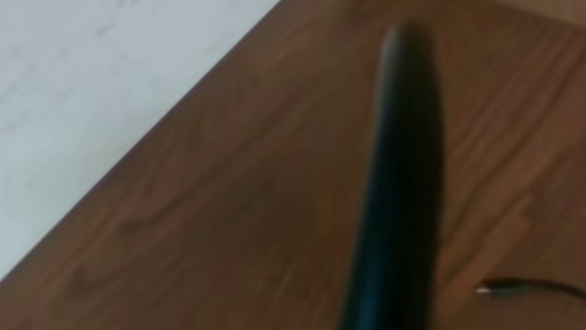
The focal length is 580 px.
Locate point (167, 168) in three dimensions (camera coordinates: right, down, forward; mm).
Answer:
(-130, 3, 585)

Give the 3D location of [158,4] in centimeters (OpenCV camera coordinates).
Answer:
(-13.0, -15.4, 55.5)

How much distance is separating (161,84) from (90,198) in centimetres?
14.2

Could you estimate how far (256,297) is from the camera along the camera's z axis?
0.483 m

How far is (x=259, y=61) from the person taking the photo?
63.6cm

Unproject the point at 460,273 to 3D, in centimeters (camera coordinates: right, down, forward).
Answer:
(12.2, 8.3, 45.9)

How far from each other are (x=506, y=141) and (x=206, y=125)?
27.6 cm

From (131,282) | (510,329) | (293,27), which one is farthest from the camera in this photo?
(293,27)

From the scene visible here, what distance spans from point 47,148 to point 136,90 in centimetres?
10.9

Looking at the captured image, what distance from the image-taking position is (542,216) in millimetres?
471

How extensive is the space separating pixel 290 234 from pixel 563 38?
288 millimetres

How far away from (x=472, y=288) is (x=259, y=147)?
0.755 feet

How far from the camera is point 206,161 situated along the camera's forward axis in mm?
578

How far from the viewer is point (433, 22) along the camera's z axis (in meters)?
0.608

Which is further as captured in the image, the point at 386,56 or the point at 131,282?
the point at 386,56

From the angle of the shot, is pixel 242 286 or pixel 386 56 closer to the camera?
pixel 242 286

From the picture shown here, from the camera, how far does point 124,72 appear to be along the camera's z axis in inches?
22.07

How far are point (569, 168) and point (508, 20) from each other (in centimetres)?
16.6

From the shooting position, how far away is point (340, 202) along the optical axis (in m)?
0.516

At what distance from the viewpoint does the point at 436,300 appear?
45.1 cm

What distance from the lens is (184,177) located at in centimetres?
57.2

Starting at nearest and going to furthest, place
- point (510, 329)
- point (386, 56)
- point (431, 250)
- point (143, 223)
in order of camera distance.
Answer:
point (510, 329), point (431, 250), point (143, 223), point (386, 56)
